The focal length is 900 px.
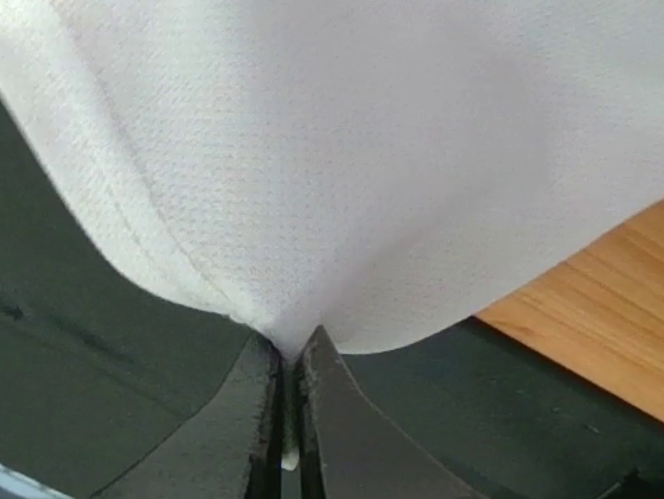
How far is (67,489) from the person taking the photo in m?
0.249

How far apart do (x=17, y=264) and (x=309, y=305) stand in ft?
0.298

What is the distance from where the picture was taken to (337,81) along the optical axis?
0.152 meters

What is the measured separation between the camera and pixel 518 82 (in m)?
0.159

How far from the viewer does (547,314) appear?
19.6 centimetres

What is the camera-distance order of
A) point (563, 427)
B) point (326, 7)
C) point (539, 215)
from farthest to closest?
point (563, 427), point (539, 215), point (326, 7)

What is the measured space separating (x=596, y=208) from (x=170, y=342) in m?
0.102

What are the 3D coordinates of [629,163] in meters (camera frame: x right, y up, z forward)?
(0.055, 0.016, 0.167)

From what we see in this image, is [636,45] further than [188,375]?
No

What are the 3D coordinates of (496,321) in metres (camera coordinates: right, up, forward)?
(0.036, -0.016, 0.199)

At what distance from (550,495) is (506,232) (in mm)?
90

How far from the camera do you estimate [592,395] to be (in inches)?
8.16

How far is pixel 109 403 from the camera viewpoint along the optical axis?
0.747 feet

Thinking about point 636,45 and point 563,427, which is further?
point 563,427

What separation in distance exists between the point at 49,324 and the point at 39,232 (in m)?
0.027

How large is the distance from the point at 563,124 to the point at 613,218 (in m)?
0.023

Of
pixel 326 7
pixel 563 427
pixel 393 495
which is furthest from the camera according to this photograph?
pixel 563 427

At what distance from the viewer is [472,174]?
0.531 ft

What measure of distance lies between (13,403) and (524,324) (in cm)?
13.2

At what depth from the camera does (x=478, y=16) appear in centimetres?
15.4

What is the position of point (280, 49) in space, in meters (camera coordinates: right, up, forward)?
(-0.009, 0.033, 0.149)

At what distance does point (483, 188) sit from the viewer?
0.164 meters
